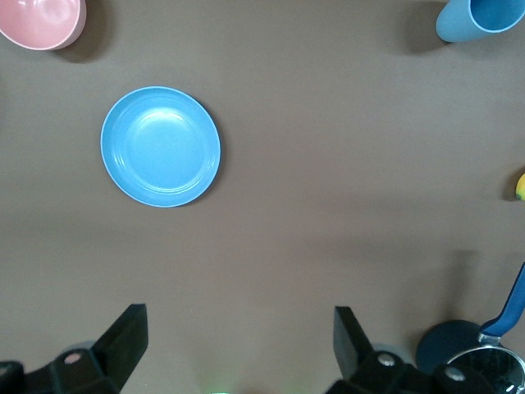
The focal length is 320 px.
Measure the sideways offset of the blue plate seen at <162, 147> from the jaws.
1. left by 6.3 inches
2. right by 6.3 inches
1.
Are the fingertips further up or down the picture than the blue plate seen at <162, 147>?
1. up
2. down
2.
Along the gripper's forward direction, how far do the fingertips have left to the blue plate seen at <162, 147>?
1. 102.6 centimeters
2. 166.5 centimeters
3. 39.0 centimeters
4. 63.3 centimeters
3.
